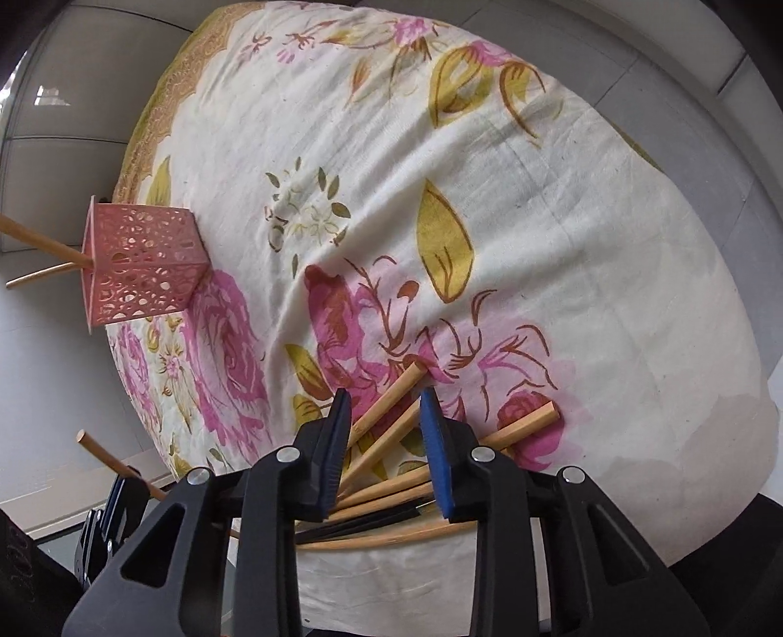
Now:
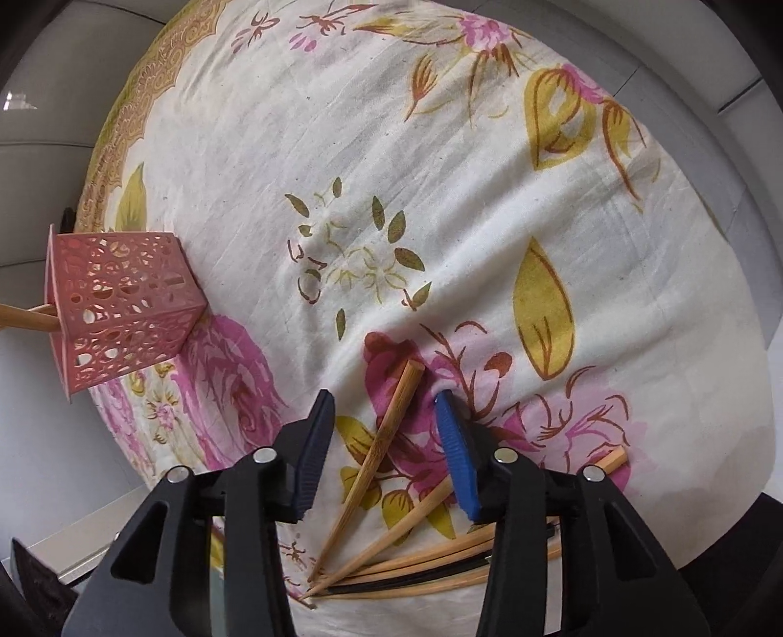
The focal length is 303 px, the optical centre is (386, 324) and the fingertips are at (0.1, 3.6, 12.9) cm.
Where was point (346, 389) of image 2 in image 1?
[295, 317]
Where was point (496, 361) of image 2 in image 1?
[406, 289]
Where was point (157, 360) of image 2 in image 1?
[167, 310]
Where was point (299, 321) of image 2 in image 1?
[267, 265]
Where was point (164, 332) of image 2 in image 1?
[173, 283]
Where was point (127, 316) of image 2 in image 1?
[144, 263]
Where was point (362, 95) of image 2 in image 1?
[319, 94]
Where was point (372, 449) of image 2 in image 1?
[315, 376]
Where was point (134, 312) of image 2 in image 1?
[150, 261]
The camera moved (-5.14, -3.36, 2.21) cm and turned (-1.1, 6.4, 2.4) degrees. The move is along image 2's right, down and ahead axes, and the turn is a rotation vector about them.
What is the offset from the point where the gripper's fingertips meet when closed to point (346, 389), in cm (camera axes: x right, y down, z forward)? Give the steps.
Match in image 1: (295, 317)
Lens distortion: small
With the camera's turn undone = (295, 317) rotated by (1.1, -6.4, -2.4) degrees = (256, 315)
Disparity in x = 256 − 346 = -90 px
Pixels from centre = 256 − 386 = -130 px
Depth = (focal length × move right − pixels from centre × move ahead) / disparity = (303 × (-5.14) − (-130) × 2.21) / (-90) = (-1557.42 − (-287.3)) / (-90) = -1270.12 / (-90) = 14.1 cm
Right of the camera = (x − centre x) × depth / focal length = (346 − 386) × 14.1 / 303 = -1.9 cm
Down from the camera = (y − centre y) × depth / focal length = (389 − 324) × 14.1 / 303 = 3.0 cm
Offset = (right, down, depth) − fingertips = (-1.9, 3.0, 14.1) − (0.1, 3.6, 12.9) = (-2.0, -0.6, 1.2) cm
Between the fingers? maybe
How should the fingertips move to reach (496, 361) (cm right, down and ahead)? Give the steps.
Match in image 1: (406, 289)
Lens distortion: small
With the camera's turn undone = (406, 289) rotated by (1.1, -6.4, -2.4) degrees = (371, 283)
Disparity in x = 371 − 496 = -125 px
Pixels from centre = 371 − 386 = -15 px
Depth = (focal length × move right − pixels from centre × move ahead) / disparity = (303 × (-5.14) − (-15) × 2.21) / (-125) = (-1557.42 − (-33.15)) / (-125) = -1524.27 / (-125) = 12.2 cm
Right of the camera ≈ 4.7 cm
Down from the camera ≈ 1.6 cm
Offset = (right, down, depth) − fingertips = (4.7, 1.6, 12.2) − (0.1, 3.6, 12.9) = (4.6, -2.0, -0.7) cm
Between the fingers? no
